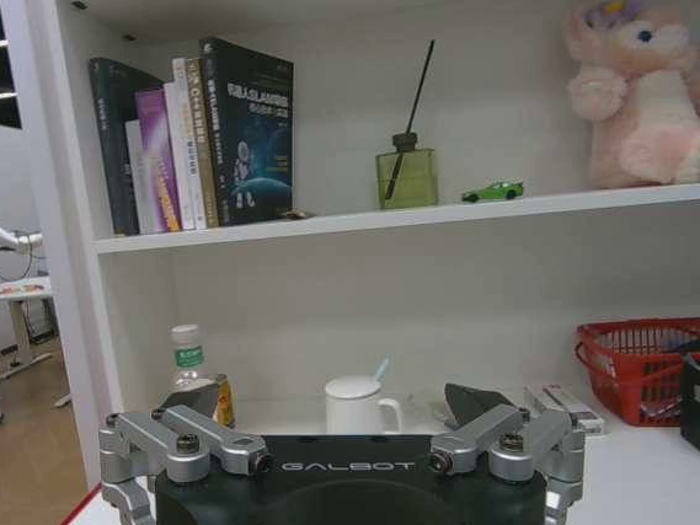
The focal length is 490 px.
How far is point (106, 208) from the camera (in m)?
0.280
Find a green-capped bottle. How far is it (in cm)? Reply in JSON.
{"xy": [190, 368], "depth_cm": 28.7}
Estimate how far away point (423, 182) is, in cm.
30.3
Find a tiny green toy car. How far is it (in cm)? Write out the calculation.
Location: (492, 192)
Opposite edges: (462, 193), (522, 189)
Apparent size = sqrt((522 - 462)**2 + (193 - 189)**2) = 60 px
Actual size ~ 3.2 cm
Distance = focal length * actual size / apparent size = 490 * 3.2 / 60 = 26.1 cm
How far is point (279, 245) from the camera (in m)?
0.350
